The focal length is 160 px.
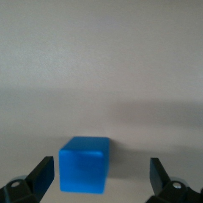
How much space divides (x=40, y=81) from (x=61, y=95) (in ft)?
0.11

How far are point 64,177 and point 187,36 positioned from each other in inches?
8.47

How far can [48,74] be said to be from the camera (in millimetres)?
221

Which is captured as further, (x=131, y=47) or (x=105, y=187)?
(x=105, y=187)

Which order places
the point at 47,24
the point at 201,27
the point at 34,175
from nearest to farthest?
the point at 34,175, the point at 201,27, the point at 47,24

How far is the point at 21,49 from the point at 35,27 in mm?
35

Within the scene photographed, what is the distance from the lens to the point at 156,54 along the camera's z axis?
196 mm

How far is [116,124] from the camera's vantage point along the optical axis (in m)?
0.21

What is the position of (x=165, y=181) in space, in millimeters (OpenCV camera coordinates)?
(44, 55, 109)

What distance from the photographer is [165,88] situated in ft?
0.65

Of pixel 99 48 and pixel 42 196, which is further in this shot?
pixel 99 48

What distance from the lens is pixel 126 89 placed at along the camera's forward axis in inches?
8.12

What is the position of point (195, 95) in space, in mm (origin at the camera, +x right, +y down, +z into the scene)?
(116, -7, 193)

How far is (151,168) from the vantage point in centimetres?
13.7

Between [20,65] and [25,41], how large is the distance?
0.106ft

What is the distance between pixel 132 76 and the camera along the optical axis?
0.20 m

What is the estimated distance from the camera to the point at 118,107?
0.21 meters
